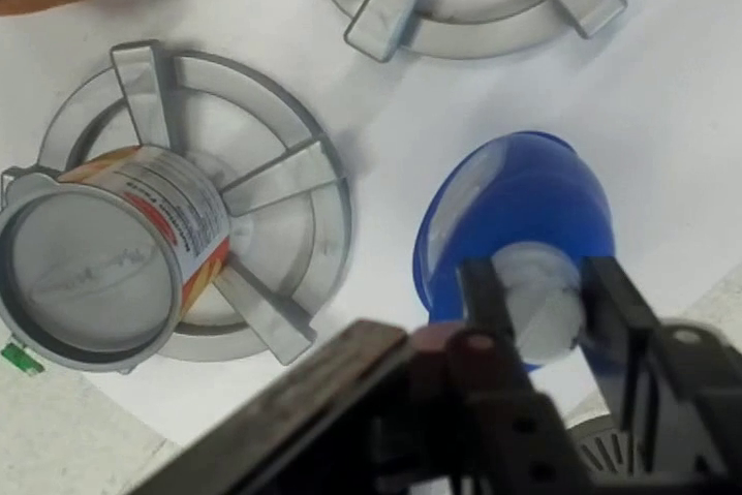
- Measuring sideways from the blue bottle near <521, 212>, which edge of the frame, left or right, could a ruler reach in the shortest distance?
- Right.
- Would turning the camera to the right make the blue bottle near <521, 212> drift toward the edge of the frame?
- No.
